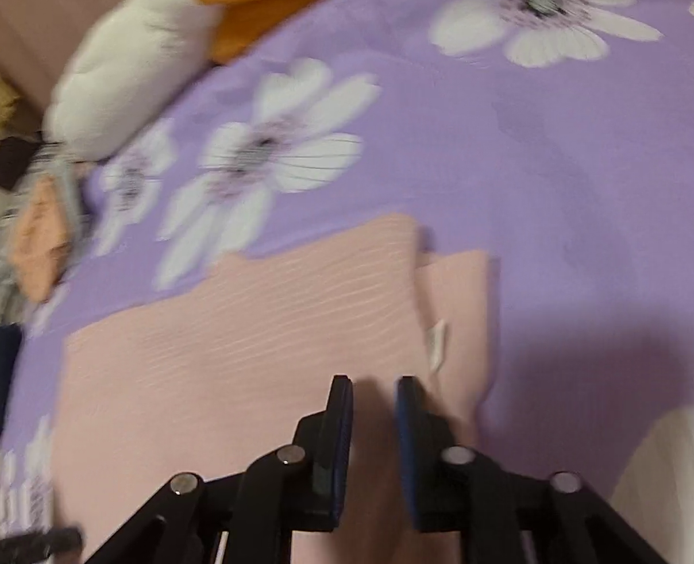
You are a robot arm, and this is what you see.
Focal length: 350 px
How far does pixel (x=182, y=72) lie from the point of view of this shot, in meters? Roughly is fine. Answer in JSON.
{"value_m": 0.38}
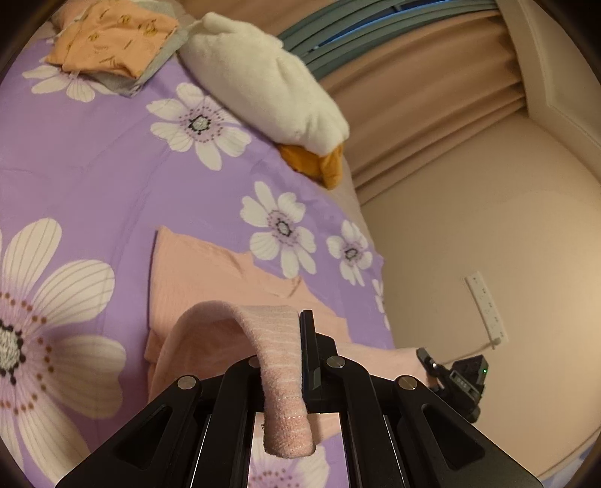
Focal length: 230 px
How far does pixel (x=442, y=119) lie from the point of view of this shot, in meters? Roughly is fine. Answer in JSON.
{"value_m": 1.14}
